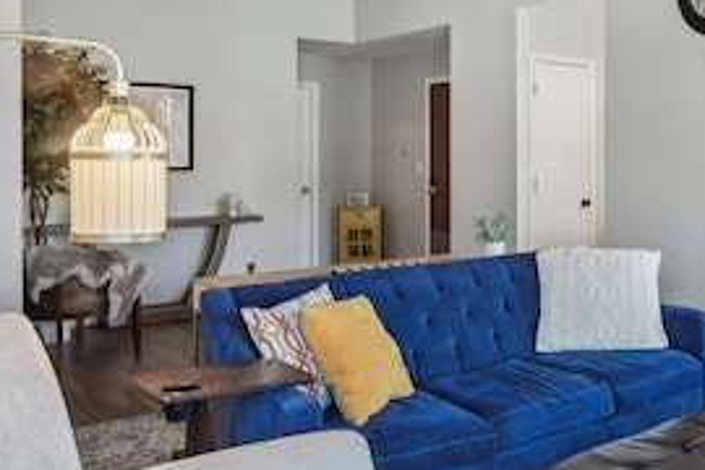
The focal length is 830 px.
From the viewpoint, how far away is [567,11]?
593 cm

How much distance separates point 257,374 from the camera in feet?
8.17

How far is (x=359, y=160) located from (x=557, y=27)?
2.90 meters

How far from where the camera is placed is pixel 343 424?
266 cm

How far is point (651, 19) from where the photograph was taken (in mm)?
4437

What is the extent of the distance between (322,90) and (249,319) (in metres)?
5.49

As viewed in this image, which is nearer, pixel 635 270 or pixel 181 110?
pixel 635 270

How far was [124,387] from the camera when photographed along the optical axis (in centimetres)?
489

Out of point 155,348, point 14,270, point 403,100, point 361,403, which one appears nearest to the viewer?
point 361,403

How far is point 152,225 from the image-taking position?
2.02 metres

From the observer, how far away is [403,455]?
2.52 metres

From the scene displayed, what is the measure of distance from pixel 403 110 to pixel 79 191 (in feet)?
19.7

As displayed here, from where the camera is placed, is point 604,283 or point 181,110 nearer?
point 604,283

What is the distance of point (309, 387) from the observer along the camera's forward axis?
2.62 m

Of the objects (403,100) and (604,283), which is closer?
(604,283)

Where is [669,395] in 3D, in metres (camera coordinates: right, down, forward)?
(1.25, 0.64, 3.14)

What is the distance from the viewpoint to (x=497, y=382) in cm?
302

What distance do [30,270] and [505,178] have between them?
2.94m

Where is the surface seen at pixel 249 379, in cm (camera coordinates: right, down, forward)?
(-26, 40, 244)

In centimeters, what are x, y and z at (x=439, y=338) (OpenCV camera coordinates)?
(35, 39, 321)

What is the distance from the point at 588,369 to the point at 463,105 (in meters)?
3.22

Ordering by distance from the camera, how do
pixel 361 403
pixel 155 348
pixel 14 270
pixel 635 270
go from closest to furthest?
pixel 361 403 < pixel 635 270 < pixel 14 270 < pixel 155 348

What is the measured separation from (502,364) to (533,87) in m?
2.93
